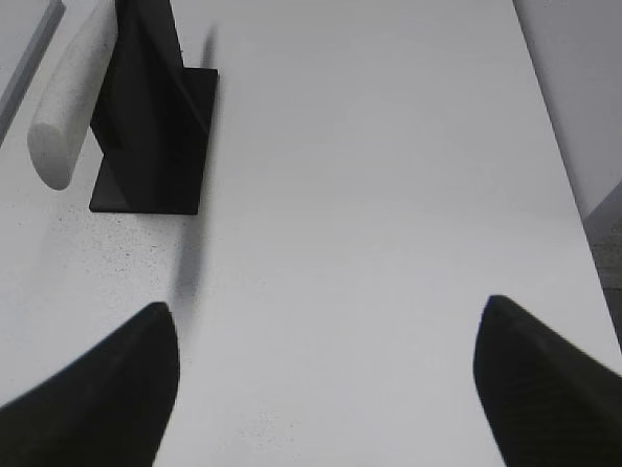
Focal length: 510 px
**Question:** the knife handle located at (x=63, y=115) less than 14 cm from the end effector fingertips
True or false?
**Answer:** False

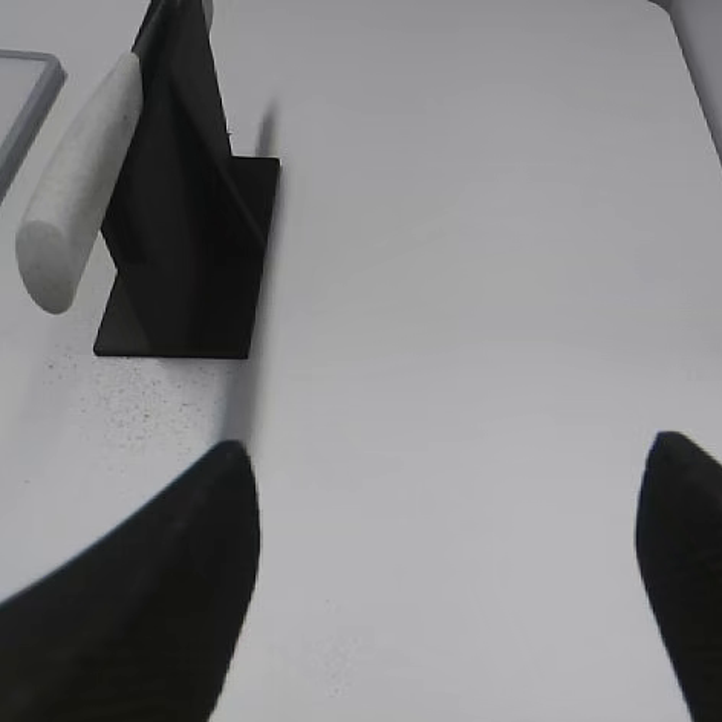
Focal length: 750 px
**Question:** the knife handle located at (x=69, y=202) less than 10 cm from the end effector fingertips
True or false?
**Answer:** False

